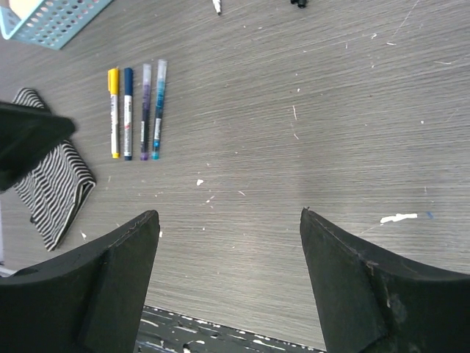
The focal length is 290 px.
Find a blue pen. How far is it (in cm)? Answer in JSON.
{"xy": [162, 62], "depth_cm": 40.5}
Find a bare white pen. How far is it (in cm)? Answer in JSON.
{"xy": [219, 11], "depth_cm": 35.9}
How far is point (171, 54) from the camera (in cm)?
40.4
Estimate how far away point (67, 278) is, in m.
0.07
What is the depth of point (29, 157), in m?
0.23
